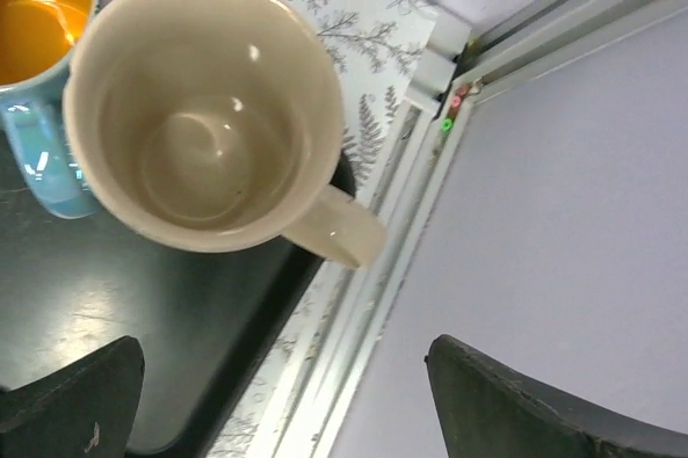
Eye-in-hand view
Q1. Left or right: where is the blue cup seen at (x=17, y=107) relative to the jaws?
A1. left

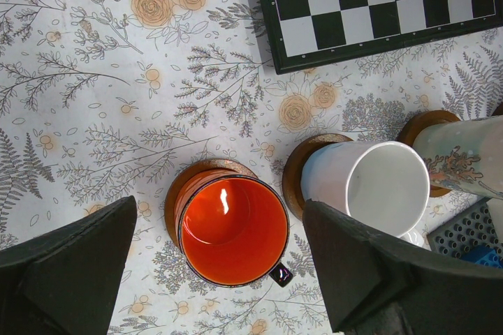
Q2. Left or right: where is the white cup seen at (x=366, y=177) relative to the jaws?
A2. right

